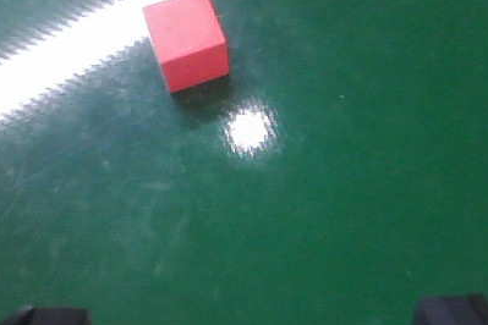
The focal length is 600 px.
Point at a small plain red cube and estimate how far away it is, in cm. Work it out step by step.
Location: (185, 38)
Endpoints: (155, 52), (221, 29)
Span in the image = sqrt((221 - 155)**2 + (52 - 29)**2) = 70 px
Actual span ~ 3.4 cm
Distance from the camera = focal length * actual span / span in the image = 600 * 3.4 / 70 = 29.1 cm
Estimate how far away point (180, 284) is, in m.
0.296
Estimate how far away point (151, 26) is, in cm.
30.0
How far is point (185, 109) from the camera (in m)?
0.324
